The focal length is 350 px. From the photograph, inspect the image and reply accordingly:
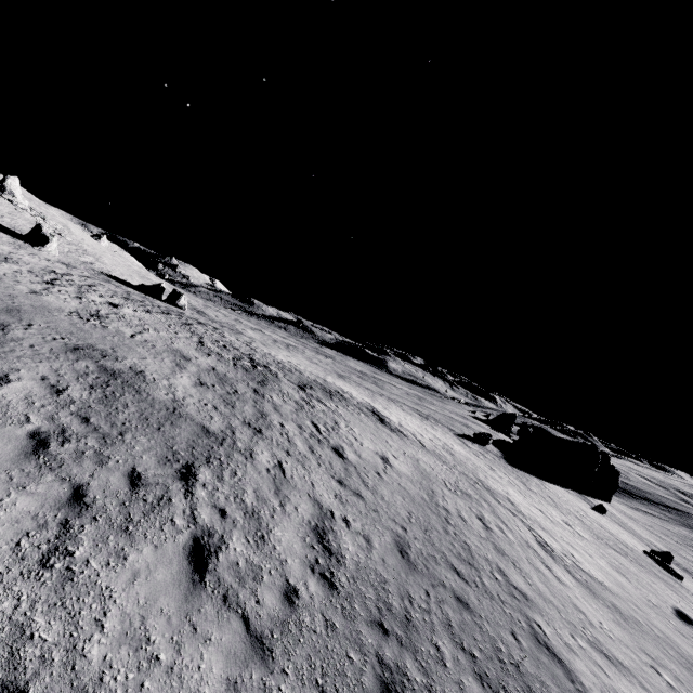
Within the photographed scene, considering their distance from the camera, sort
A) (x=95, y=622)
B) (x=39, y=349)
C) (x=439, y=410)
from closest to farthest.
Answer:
(x=95, y=622) < (x=39, y=349) < (x=439, y=410)

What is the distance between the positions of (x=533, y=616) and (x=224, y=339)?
24491 mm

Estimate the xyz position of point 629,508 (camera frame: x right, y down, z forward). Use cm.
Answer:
(5822, 3329, 7125)

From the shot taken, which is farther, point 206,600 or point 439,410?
point 439,410

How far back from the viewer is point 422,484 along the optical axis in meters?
15.6

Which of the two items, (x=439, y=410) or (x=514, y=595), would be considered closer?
(x=514, y=595)

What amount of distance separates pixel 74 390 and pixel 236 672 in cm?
801

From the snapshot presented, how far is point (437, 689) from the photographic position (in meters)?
6.45

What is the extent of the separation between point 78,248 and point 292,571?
184 ft

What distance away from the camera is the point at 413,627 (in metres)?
7.50

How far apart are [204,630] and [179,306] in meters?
42.6

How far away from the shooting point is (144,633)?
500 cm

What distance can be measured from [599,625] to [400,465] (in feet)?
28.6

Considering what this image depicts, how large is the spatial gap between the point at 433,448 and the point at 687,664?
14.1 metres

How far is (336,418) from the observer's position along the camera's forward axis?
18.8 meters

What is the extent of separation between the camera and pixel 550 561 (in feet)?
50.4

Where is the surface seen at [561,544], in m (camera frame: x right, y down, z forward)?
(11.76, 10.81, 18.95)

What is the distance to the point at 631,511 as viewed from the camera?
64.0 metres

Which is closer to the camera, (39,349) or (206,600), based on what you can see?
(206,600)

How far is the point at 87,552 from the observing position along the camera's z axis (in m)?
5.60

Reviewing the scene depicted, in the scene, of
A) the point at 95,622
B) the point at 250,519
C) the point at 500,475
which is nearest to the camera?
the point at 95,622

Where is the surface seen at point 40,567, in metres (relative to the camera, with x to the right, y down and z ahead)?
(-4.49, 3.25, 5.08)

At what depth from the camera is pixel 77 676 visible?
13.9ft
